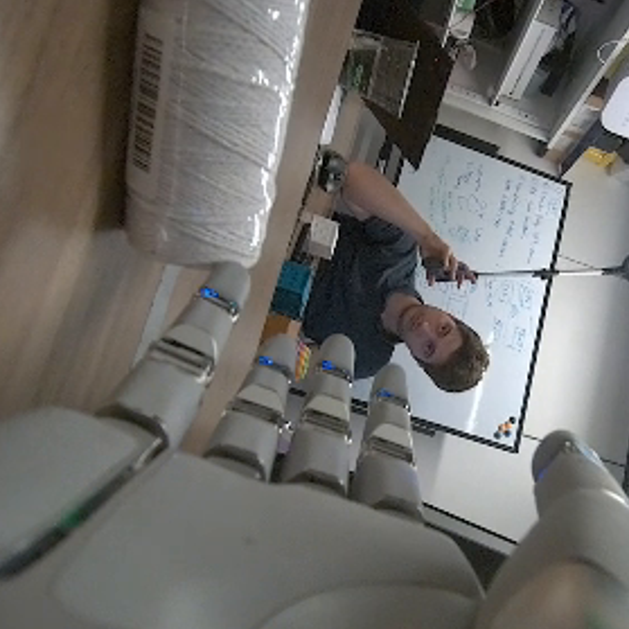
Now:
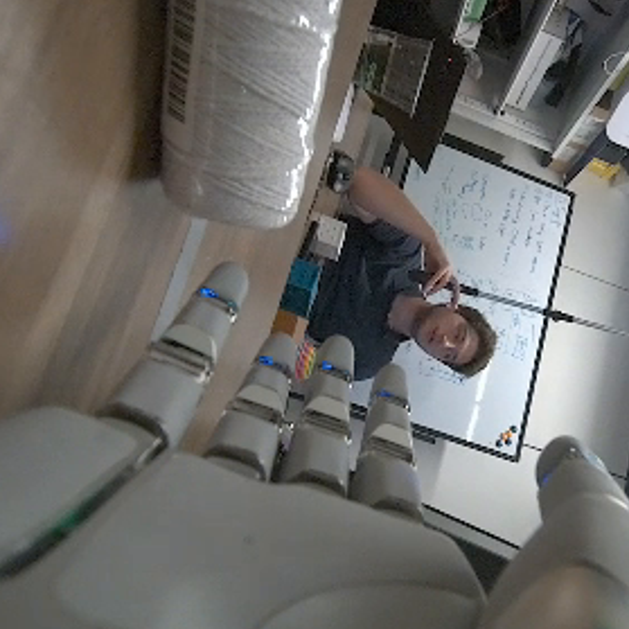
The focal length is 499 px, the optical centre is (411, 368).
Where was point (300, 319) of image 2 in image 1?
[293, 321]
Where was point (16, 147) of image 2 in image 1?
out of view
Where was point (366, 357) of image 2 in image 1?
[365, 356]
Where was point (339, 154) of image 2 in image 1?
[329, 155]
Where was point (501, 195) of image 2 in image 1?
[497, 186]
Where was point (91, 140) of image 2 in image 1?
[63, 199]
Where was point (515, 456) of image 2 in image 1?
[513, 447]
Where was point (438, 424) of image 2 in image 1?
[438, 418]
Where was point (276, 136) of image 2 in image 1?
[239, 184]
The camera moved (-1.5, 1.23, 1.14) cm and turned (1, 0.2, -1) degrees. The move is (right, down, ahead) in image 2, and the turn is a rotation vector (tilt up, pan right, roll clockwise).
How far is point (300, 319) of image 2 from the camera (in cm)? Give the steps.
Same point in image 1: (293, 321)
Lens distortion: small
With the camera's turn undone = (293, 321) rotated by (-1, -0.2, 1) degrees = (292, 328)
Shift in y = 328 − 319 = 9 px, too small to triangulate
Estimated depth ≈ 71.8 cm
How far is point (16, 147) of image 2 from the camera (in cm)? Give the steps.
Same point in image 1: out of view, so can't triangulate
Estimated depth ≈ 11.3 cm
